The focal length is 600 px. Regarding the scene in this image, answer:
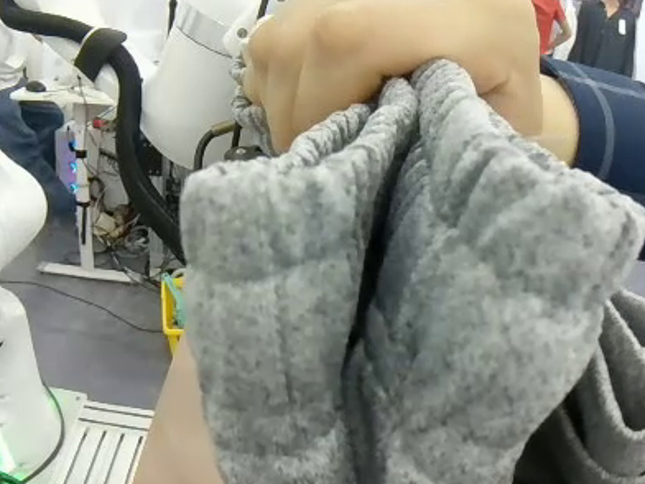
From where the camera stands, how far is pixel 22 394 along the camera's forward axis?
0.72 m

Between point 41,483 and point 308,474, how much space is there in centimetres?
81.3

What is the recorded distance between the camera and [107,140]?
8.473 feet

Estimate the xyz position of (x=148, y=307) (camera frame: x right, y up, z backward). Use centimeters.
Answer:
(-74.6, -27.3, -247.9)

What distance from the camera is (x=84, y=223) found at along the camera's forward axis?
8.394 ft

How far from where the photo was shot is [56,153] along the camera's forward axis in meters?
2.73

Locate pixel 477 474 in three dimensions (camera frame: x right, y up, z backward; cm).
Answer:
(1.9, -2.9, -6.9)

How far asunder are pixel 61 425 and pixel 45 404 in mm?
63

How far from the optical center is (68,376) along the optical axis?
202.5 cm

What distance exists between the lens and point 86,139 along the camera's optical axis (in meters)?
2.47

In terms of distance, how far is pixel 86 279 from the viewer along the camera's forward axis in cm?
259.9

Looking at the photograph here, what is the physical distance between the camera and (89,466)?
0.77 m

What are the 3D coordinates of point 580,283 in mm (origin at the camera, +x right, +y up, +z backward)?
(27, -4, -60)

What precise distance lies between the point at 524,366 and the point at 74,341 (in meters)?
2.40

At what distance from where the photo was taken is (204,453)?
0.66 meters
